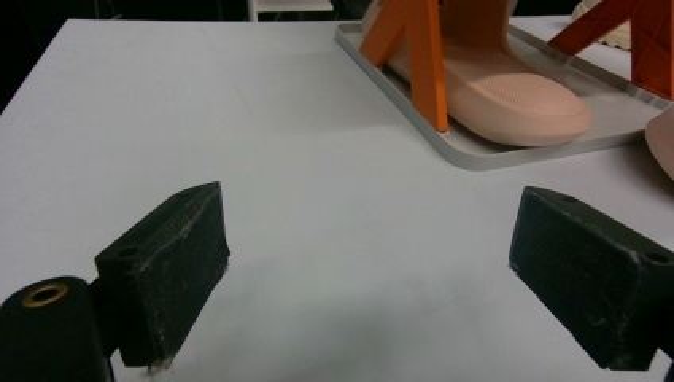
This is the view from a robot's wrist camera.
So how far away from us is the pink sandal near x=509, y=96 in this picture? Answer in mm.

220 millimeters

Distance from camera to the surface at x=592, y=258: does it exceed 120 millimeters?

no

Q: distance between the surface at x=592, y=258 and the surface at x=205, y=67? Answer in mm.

310 millimeters

